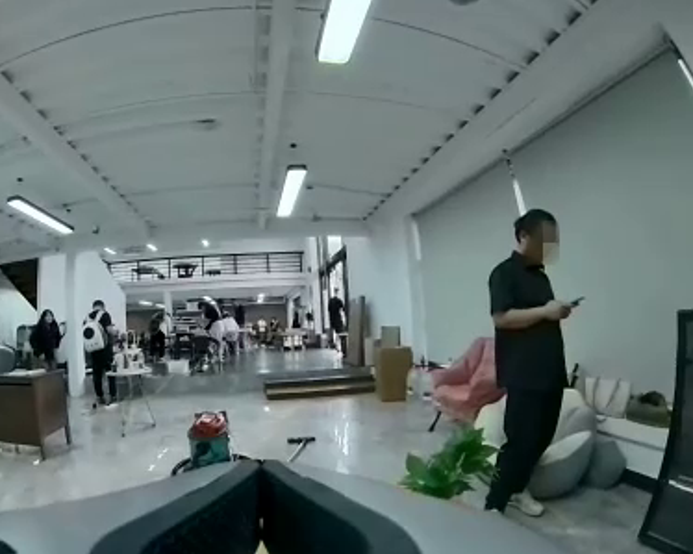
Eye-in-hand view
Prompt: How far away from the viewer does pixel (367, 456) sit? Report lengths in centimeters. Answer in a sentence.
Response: The estimated depth of pixel (367, 456) from the camera is 203.2 cm.

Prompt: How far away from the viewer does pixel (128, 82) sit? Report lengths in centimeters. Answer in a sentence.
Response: The estimated depth of pixel (128, 82) from the camera is 143.6 cm.

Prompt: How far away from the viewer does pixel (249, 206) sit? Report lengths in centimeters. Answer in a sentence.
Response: The estimated depth of pixel (249, 206) from the camera is 395.3 cm.

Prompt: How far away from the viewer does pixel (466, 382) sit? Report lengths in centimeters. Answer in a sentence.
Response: The estimated depth of pixel (466, 382) from the camera is 261.4 cm.

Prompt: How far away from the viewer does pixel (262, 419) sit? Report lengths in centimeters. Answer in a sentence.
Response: The estimated depth of pixel (262, 419) from the camera is 279.1 cm.

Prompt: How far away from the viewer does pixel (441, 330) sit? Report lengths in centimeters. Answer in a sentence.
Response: The estimated depth of pixel (441, 330) from the camera is 366.0 cm.

